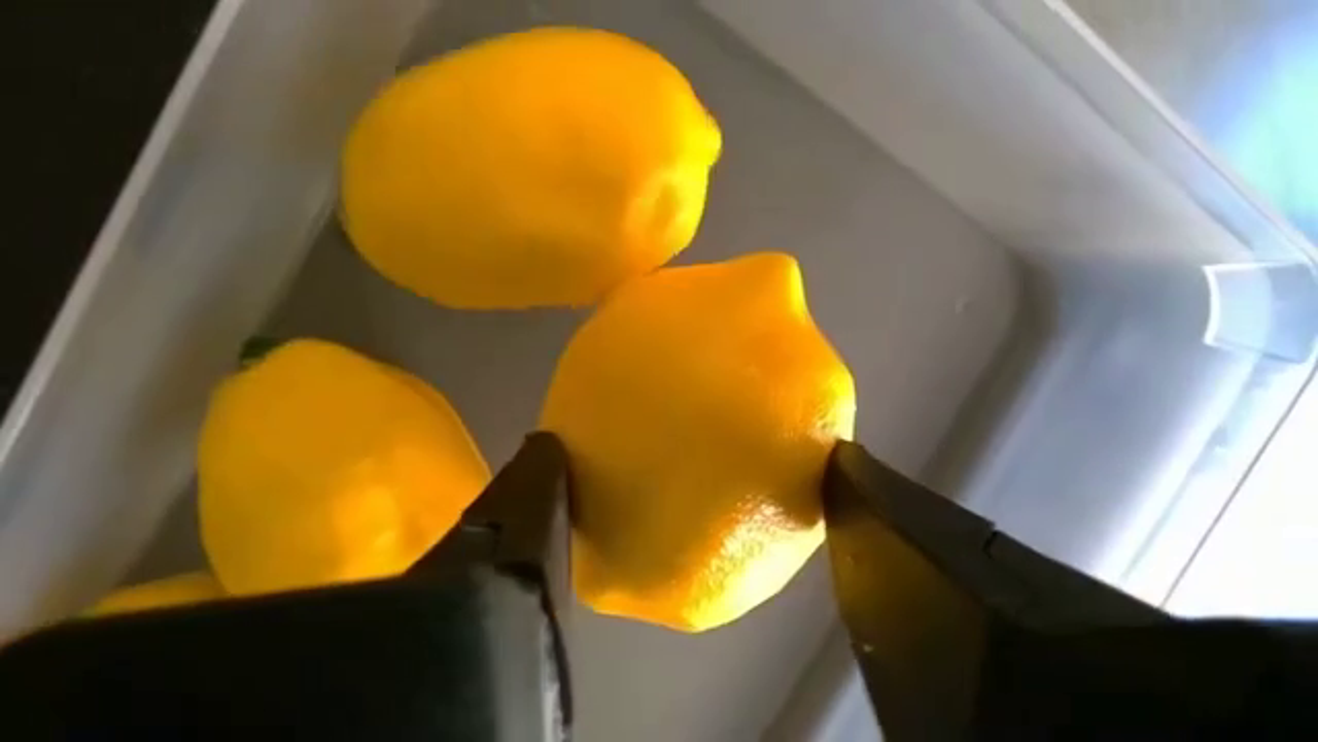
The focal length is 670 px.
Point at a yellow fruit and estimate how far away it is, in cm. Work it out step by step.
Pixel: (532, 147)
Opposite edges: (342, 167), (709, 167)
Size in pixels = 709 - 342 = 367 px
Actual size ≈ 6.1 cm
Distance from the camera = focal length * actual size / size in pixels = 670 * 6.1 / 367 = 11.1 cm
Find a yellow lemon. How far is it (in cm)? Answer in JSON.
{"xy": [340, 464], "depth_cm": 10.7}
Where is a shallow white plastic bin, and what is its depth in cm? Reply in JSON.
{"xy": [1059, 287], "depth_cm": 17.3}
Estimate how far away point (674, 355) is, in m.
0.095
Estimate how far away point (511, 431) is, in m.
0.155
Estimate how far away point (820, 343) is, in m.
0.104
